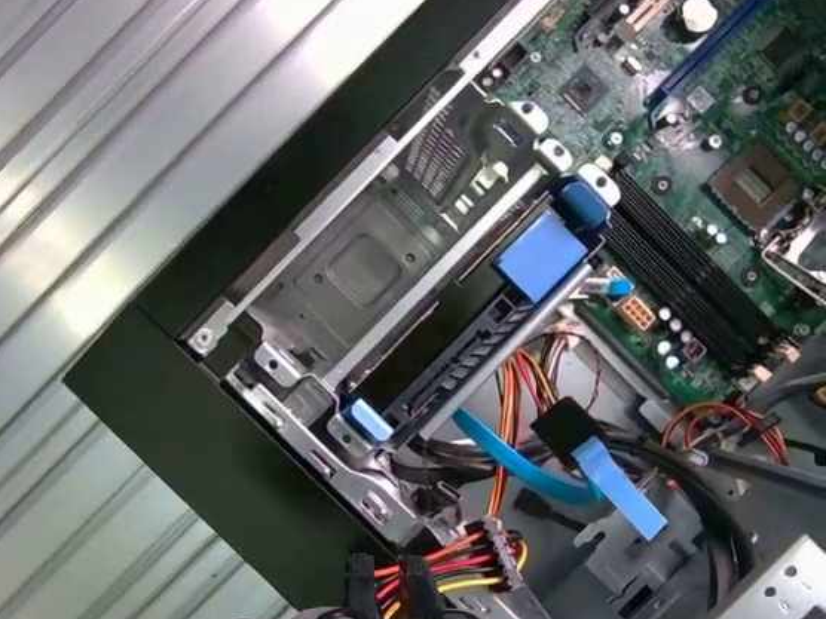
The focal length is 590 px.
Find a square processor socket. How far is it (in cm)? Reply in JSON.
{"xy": [755, 184], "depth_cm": 34.1}
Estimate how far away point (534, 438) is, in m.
0.301
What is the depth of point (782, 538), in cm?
25.1
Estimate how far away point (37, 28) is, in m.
0.355
